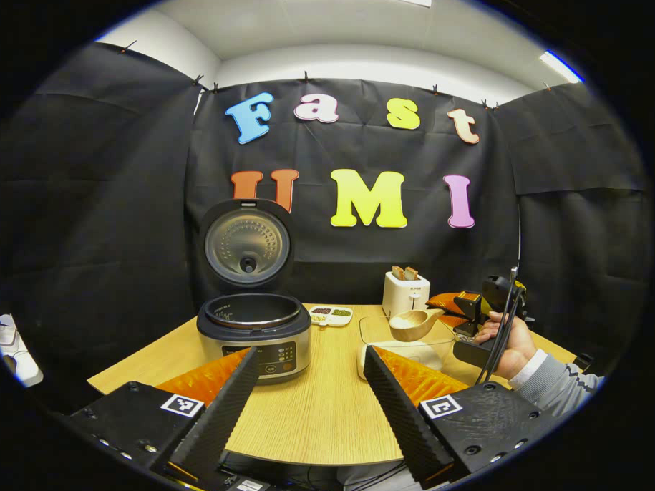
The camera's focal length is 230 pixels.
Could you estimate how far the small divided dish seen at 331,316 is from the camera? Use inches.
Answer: Its depth is about 27.7in.
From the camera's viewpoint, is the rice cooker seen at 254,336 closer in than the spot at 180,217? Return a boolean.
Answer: true
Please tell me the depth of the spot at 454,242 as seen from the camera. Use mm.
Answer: It's roughly 906mm from the lens.
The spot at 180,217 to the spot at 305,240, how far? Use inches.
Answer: 23.2in
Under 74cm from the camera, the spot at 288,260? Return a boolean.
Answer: true
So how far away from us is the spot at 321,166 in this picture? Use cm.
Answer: 94.5cm.
